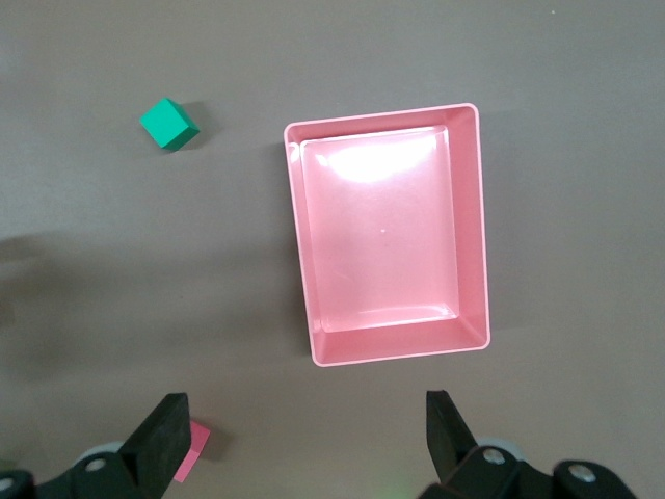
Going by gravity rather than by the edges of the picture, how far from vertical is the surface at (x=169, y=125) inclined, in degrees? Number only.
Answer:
89
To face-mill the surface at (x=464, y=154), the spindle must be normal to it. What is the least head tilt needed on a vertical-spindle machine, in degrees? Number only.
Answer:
86
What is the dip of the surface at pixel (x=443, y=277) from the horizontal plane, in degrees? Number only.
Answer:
1
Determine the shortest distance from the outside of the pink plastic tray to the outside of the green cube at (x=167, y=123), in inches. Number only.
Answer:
5.2
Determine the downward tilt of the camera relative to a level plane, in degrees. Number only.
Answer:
81
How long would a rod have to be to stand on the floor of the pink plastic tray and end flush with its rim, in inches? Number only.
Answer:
3.7
